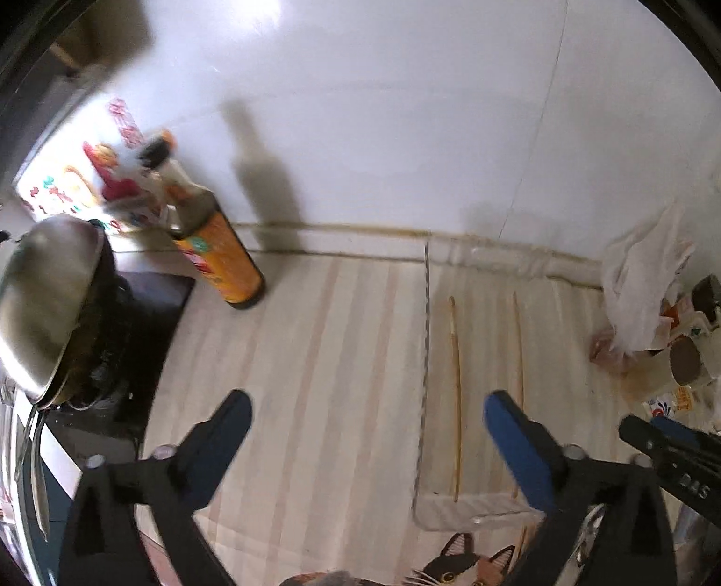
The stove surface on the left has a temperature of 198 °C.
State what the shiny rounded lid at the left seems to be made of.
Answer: It seems to be made of metal.
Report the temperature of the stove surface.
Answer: The stove surface is at 198 °C.
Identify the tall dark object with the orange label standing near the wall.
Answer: It is a bottle of dark liquid, possibly a sauce.
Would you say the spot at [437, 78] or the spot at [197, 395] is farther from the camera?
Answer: The spot at [197, 395].
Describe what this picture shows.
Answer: A kitchen counter with a striped surface is seen from above, with a bottle by the wall, a covered pan on a black stove at the left, two thin sticks, and dark gripper fingers in the foreground.
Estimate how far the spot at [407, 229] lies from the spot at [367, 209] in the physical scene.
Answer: Around 0.057 m.
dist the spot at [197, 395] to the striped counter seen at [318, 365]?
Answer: Around 0.166 m.
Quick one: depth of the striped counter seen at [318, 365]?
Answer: Around 0.314 m.
